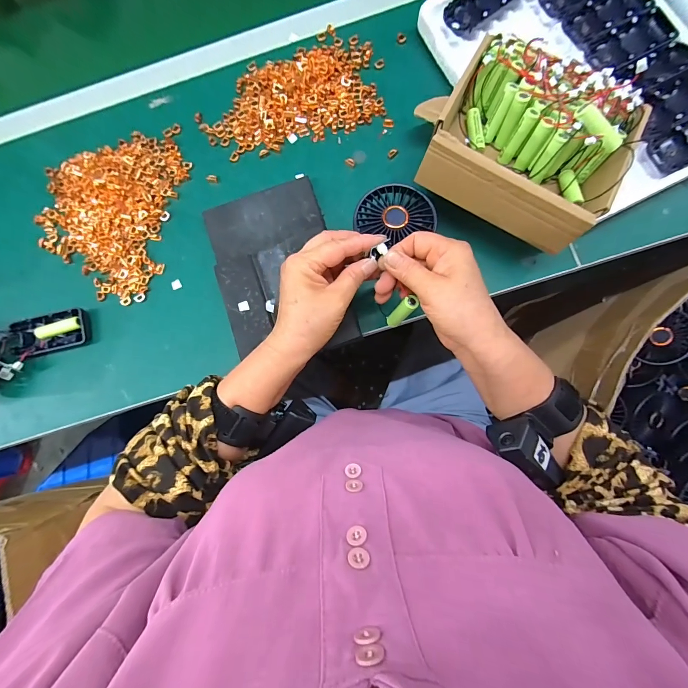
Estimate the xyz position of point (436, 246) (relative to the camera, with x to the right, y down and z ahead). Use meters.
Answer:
(0.076, -0.081, 0.263)

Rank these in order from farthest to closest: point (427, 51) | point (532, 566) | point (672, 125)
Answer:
1. point (427, 51)
2. point (672, 125)
3. point (532, 566)

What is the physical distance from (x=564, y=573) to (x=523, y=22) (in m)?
0.549

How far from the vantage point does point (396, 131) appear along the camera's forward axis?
0.394 metres

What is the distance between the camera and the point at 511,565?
173mm

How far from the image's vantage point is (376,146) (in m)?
0.396

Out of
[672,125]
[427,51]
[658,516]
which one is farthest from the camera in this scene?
[427,51]

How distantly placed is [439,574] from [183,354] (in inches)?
13.41

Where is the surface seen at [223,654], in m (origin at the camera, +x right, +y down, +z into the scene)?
(-0.055, 0.141, 0.145)

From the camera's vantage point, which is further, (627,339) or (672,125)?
(627,339)

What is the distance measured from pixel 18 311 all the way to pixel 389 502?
0.491m

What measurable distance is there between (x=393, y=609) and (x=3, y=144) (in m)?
0.678

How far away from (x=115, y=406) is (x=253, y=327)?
20.0 centimetres

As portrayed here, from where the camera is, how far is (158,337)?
15.25 inches

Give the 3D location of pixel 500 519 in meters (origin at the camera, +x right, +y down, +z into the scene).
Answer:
(0.094, 0.104, 0.191)

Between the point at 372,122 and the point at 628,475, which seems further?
the point at 372,122

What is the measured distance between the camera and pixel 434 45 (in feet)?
1.254

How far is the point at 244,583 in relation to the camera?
0.172 metres

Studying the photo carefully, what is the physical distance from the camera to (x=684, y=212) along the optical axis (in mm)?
363

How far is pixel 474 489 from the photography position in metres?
0.208

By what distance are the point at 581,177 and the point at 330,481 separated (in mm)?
386

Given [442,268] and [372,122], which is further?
[372,122]

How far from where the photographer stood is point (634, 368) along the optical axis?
1.726 feet
